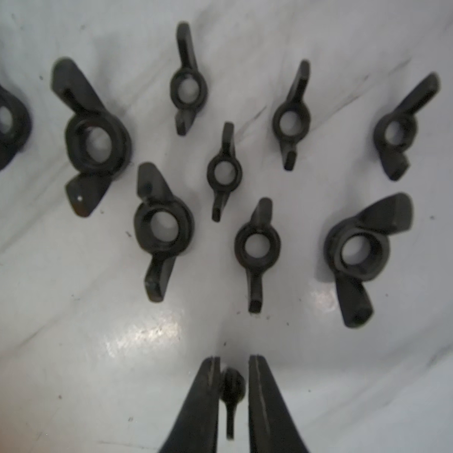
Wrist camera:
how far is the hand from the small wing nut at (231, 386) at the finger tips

About 0.9 centimeters.

